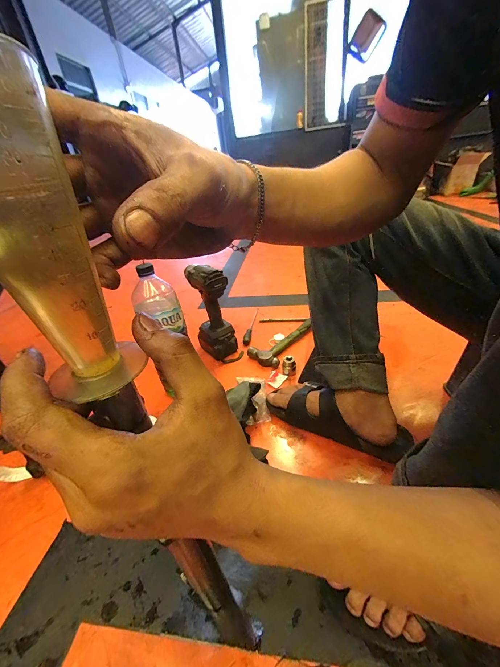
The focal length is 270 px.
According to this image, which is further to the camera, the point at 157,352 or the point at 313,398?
the point at 313,398

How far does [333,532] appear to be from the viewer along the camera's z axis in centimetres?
13.6

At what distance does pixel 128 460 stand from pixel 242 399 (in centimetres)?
42.3

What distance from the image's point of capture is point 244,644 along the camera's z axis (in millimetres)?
303

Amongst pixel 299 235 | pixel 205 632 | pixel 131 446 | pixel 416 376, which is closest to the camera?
pixel 131 446

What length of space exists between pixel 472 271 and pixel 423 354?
325 mm

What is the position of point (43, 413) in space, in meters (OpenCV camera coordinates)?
(-0.085, 0.033, 0.110)

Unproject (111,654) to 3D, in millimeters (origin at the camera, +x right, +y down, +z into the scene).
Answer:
(-161, 372, 309)

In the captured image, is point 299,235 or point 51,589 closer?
point 299,235

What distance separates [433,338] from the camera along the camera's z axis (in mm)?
749

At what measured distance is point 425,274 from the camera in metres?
0.456

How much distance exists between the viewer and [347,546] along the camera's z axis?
0.441 ft

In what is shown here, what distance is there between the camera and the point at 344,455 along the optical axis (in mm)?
486

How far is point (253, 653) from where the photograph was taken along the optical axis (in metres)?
0.296

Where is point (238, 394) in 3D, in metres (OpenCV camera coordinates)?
(-0.022, 0.124, 0.541)

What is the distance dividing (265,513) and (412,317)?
888 mm

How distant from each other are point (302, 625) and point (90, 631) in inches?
10.15

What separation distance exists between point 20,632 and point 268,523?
1.449 feet

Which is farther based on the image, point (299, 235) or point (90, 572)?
point (90, 572)

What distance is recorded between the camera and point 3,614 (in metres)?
0.348

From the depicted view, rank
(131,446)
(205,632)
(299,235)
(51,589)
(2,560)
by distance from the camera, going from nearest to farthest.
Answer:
(131,446) < (299,235) < (205,632) < (51,589) < (2,560)

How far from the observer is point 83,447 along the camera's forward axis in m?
0.110

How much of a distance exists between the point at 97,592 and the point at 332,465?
15.13 inches
